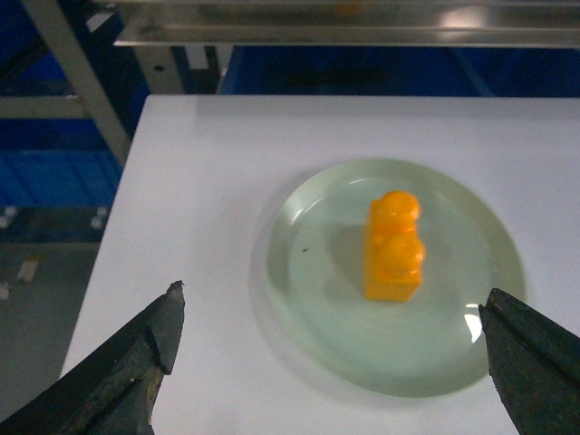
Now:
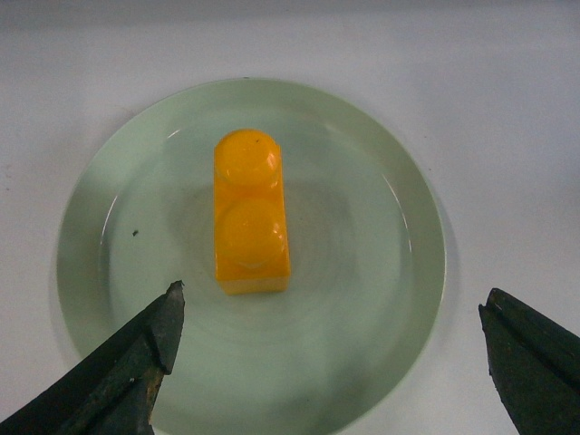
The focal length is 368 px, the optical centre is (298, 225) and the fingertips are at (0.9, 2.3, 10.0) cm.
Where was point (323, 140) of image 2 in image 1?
[432, 203]
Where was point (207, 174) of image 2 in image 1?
[354, 218]
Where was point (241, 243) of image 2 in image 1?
[398, 257]
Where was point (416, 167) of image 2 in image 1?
[503, 228]
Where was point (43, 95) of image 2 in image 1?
[248, 157]
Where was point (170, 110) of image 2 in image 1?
[333, 174]
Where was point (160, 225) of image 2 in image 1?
[321, 247]
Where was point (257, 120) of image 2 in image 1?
[390, 186]
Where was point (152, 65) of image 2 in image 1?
[318, 143]
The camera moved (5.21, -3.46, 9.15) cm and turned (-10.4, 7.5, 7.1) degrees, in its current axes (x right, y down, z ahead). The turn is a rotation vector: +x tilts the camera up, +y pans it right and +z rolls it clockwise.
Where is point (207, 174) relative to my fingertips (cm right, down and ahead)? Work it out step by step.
Match in image 1: (354, 218)
Lens distortion: small
With the camera's turn undone = (354, 218) rotated by (10.4, -7.5, -7.1) degrees = (301, 147)
Shift in x = 301 − 207 = 94 px
Pixels from centre = 301 − 298 = 3 px
Depth = (focal length × move right − pixels from centre × move ahead) / shift = (368 × 5.21 − 3 × 9.15) / 94 = (1917.28 − 27.45) / 94 = 1889.83 / 94 = 20.1 cm
Right of the camera = (x − centre x) × depth / focal length = (207 − 298) × 20.1 / 368 = -5.0 cm
Down from the camera = (y − centre y) × depth / focal length = (174 − 225) × 20.1 / 368 = -2.8 cm
Offset = (right, down, depth) − fingertips = (-5.0, -2.8, 20.1) − (0.9, 2.3, 10.0) = (-5.9, -5.1, 10.1) cm
Between the fingers? no
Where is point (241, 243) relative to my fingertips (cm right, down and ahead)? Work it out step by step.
Match in image 1: (398, 257)
Lens distortion: small
With the camera's turn undone = (398, 257) rotated by (10.4, -7.5, -7.1) degrees = (347, 181)
Shift in x = 347 − 241 = 106 px
Pixels from centre = 347 − 298 = 49 px
Depth = (focal length × move right − pixels from centre × move ahead) / shift = (368 × 5.21 − 49 × 9.15) / 106 = (1917.28 − 448.35) / 106 = 1468.93 / 106 = 13.9 cm
Right of the camera = (x − centre x) × depth / focal length = (241 − 298) × 13.9 / 368 = -2.2 cm
Down from the camera = (y − centre y) × depth / focal length = (243 − 225) × 13.9 / 368 = 0.7 cm
Offset = (right, down, depth) − fingertips = (-2.2, 0.7, 13.9) − (0.9, 2.3, 10.0) = (-3.1, -1.6, 3.9) cm
Between the fingers? no
